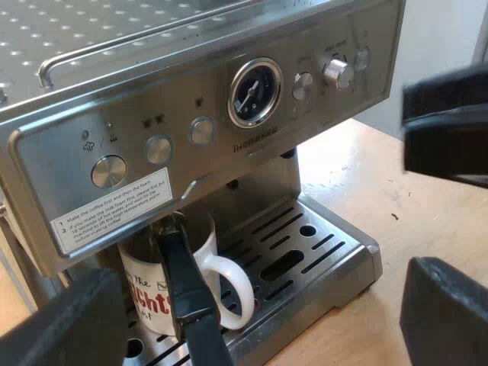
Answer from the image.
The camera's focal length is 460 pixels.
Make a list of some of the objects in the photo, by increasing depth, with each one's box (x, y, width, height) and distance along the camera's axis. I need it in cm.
- silver espresso machine: [0, 0, 405, 365], 23.1 cm
- black portafilter: [152, 214, 81, 152], 26.2 cm
- white mug: [118, 210, 136, 126], 36.4 cm

